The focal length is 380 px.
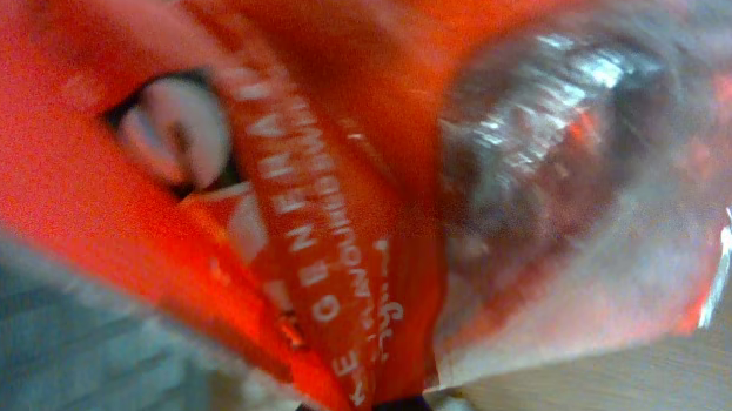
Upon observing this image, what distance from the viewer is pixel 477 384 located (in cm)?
24.8

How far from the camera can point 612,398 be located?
0.216 meters

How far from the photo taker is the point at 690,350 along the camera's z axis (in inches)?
7.87

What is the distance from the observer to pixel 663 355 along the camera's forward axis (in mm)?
205

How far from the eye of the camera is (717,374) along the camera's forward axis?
0.642 ft

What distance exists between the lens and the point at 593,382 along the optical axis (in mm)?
220

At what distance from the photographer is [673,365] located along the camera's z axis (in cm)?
20.3
